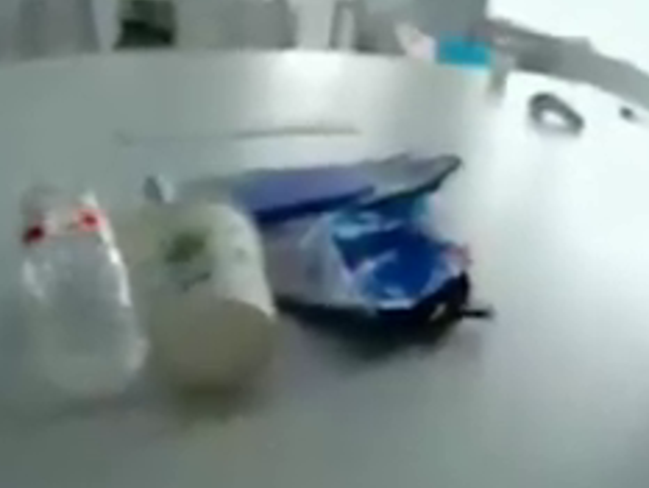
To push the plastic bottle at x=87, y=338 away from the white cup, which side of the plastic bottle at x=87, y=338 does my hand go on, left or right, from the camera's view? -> right
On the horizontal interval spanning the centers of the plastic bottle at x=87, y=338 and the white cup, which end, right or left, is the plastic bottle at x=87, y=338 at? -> left
